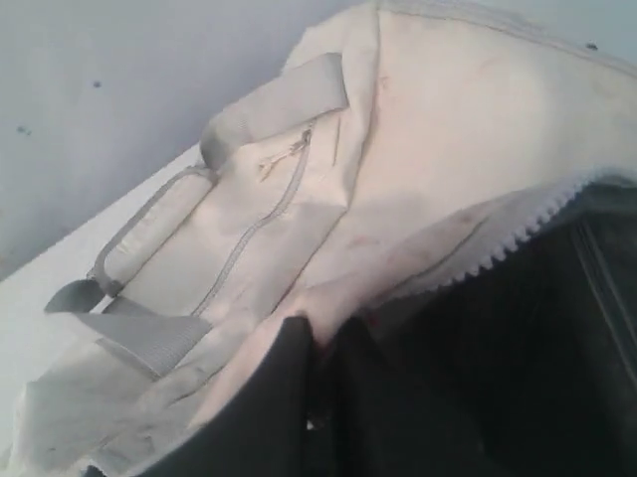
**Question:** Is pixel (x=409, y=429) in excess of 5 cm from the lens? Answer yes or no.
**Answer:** Yes.

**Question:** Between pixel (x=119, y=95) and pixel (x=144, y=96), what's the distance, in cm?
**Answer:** 2.3 cm.

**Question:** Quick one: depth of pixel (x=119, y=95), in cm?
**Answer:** 45.4 cm.

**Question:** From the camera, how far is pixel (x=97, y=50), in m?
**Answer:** 0.419 m.

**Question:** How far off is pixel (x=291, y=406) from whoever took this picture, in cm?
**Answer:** 7.7 cm.

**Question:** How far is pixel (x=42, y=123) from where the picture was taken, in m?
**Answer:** 0.425 m.

